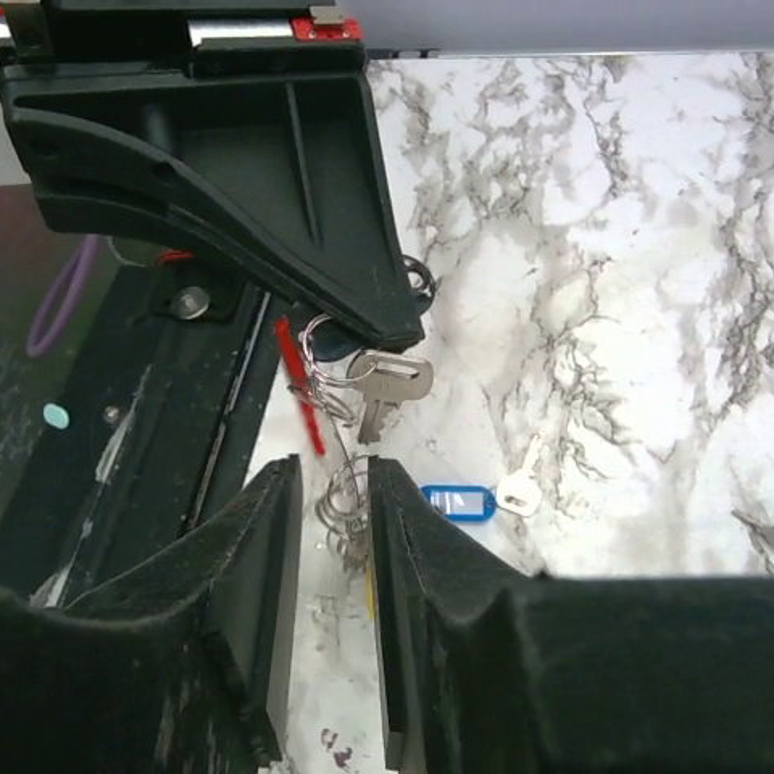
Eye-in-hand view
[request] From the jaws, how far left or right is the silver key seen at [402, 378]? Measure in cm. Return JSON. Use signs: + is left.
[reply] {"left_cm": -1.9}
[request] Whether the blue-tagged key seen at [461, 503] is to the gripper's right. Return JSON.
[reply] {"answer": true}
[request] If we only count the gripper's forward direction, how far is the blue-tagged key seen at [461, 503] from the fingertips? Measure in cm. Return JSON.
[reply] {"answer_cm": 10.7}
